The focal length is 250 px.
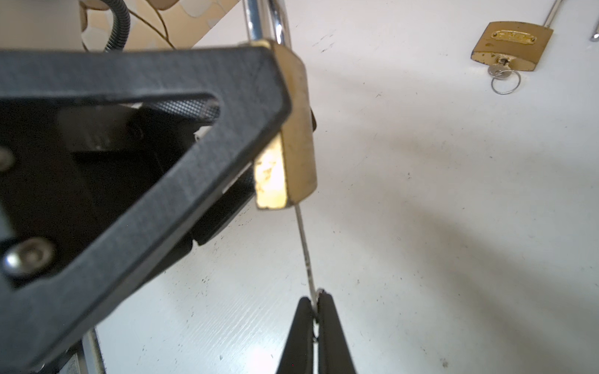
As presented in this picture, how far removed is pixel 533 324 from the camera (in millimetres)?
158

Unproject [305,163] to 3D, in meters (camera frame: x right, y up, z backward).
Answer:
(0.002, 0.007, -0.072)

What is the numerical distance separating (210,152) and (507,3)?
0.391 meters

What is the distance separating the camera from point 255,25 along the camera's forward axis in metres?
0.063

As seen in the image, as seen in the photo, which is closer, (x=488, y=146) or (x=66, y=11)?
(x=66, y=11)

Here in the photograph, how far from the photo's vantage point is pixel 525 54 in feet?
0.710

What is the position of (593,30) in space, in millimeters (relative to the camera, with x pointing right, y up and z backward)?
(287, 143, -213)

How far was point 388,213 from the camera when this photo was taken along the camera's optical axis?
223 millimetres

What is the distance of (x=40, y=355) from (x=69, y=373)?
331mm

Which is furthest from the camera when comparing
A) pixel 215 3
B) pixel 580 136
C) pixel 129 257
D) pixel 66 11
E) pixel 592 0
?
pixel 215 3

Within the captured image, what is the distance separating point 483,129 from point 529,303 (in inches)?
5.39

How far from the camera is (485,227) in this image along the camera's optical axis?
0.188m

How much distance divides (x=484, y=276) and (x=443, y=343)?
53 mm

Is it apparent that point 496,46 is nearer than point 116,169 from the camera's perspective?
No

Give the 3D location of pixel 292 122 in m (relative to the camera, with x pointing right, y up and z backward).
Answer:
(-0.002, 0.016, -0.064)

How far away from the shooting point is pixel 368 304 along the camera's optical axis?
7.91 inches

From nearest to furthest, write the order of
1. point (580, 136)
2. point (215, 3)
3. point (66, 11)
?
1. point (66, 11)
2. point (580, 136)
3. point (215, 3)

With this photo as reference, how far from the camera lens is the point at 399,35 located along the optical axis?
30.8 centimetres

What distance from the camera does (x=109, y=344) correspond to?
287 mm

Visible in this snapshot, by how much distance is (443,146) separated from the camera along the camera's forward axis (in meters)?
0.227

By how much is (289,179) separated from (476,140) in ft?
0.751

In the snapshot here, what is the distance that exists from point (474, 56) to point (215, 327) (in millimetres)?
364

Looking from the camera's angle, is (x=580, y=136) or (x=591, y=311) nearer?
(x=591, y=311)
